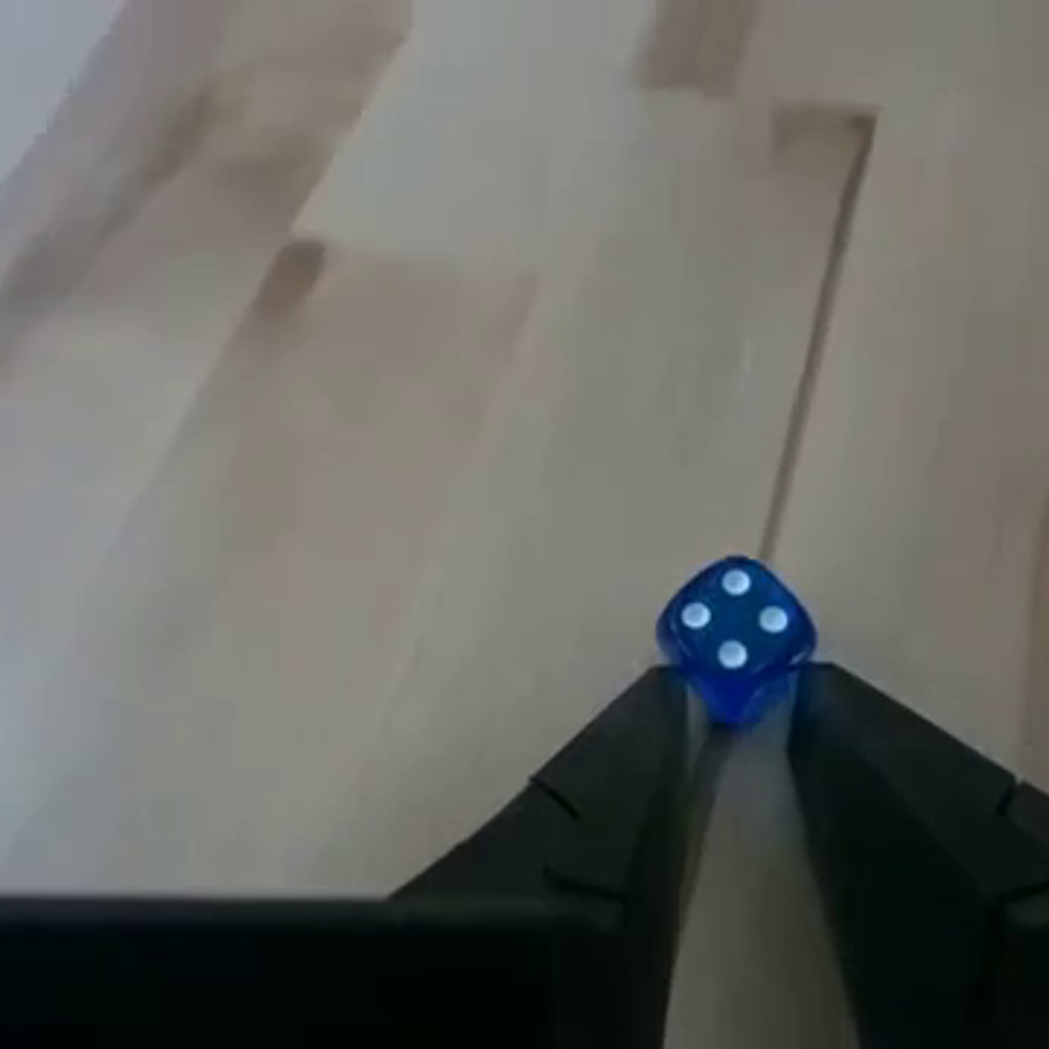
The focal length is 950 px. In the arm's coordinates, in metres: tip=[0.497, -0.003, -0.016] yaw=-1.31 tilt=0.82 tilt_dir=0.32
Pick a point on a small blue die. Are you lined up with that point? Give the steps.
Small blue die: pixel (738, 639)
Going straight down, the gripper lands at: (751, 697)
Error right in the picture ≈ -0.002 m
Error up in the picture ≈ 0.005 m
Picture right, in the arm's axes = (cos(yaw), sin(yaw)) = (cos(-1.31), sin(-1.31)) = (0.258, -0.966)
Picture up, in the arm's axes = (-sin(yaw), cos(yaw)) = (0.966, 0.258)
Move = error right × picture right + error up × picture up = -0.002 × (0.258, -0.966) + 0.005 × (0.966, 0.258) = (0.004, 0.003) m
Target = tip + move = (0.497, -0.003) + (0.004, 0.003) = (0.501, 0.000) m
Length of the move = √(0.004² + 0.003²) = 0.005 m
Lined up (within 0.02 m)? 0.005 < 0.02, so yes
